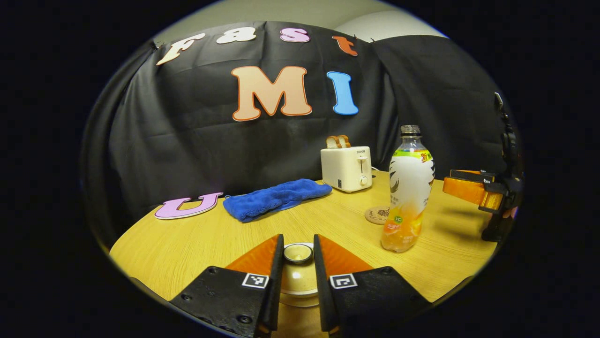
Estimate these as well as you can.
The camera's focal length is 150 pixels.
[request] Need to know the nearer one: the wooden table at pixel (188, 244) or the spot at pixel (299, 280). Reply in plain English.
[reply] The spot at pixel (299, 280), it seems.
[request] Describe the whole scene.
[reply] A gripper with black and orange fingers reaches over a light wooden table, with a small round-topped object between its fingers. On the table are a bottle, a toaster, a folded cloth and a letter cut-out. Behind it hangs a dark curtain with colourful letters on it.
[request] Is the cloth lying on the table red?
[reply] No, it's blue.
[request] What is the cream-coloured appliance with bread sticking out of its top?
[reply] A toaster.
